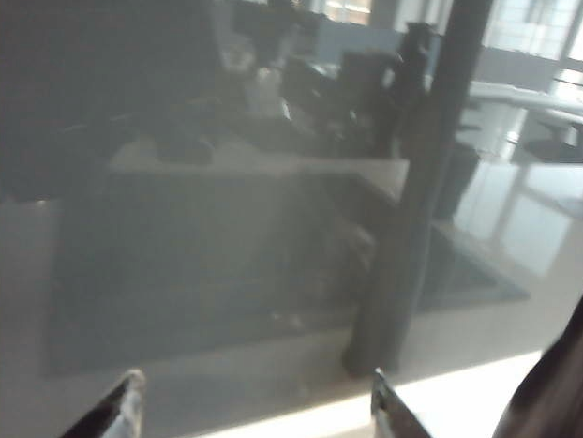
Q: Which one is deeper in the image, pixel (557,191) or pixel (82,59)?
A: Pixel (557,191)
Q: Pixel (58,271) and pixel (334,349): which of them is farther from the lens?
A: Pixel (334,349)
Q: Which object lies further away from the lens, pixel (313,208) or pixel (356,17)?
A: Pixel (313,208)
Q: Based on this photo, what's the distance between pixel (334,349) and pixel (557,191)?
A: 16.5 cm
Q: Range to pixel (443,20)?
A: 17.2 cm
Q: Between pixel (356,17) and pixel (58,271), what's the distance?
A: 14.3 cm
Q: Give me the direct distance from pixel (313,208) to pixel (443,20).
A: 9.3 cm
